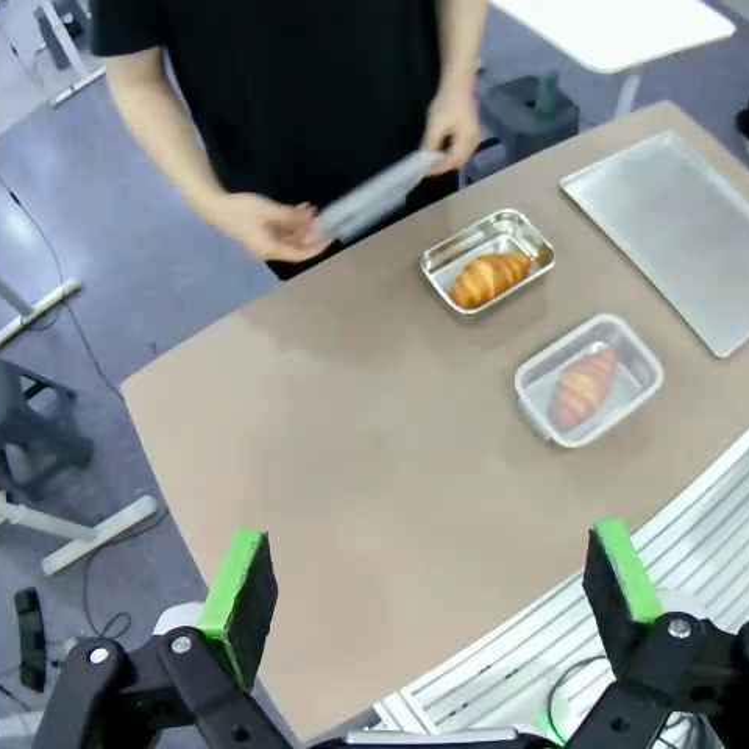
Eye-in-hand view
> On a centred gripper, which side is a bumper pad against the tray at x=640, y=370 least needed, left or right? Format: JSON
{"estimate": "left"}
> If the image is split into two equal columns numbered 0 and 1 from the right, which holds the tray at x=640, y=370, column 0 or column 1? Format: JSON
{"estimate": "column 0"}
